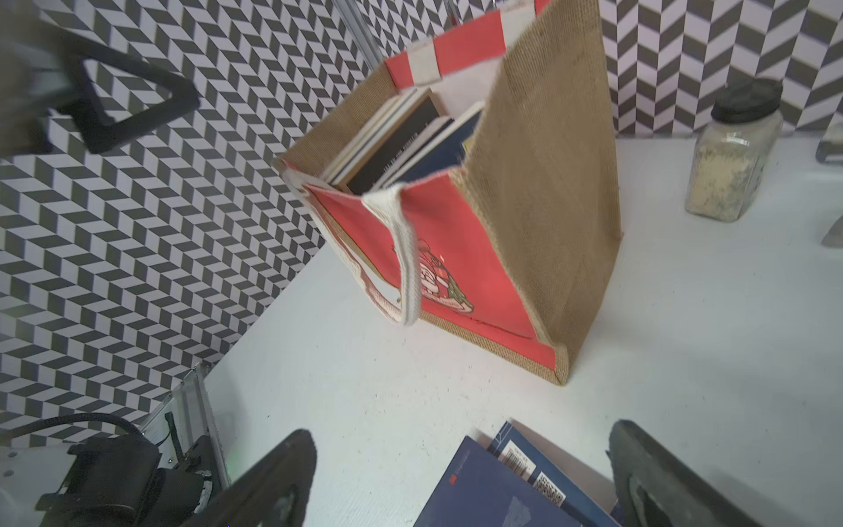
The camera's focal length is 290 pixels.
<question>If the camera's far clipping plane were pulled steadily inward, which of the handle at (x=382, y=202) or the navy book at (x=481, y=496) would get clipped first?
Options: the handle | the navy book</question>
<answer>the navy book</answer>
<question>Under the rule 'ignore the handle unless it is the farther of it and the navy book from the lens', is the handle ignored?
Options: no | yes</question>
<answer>yes</answer>
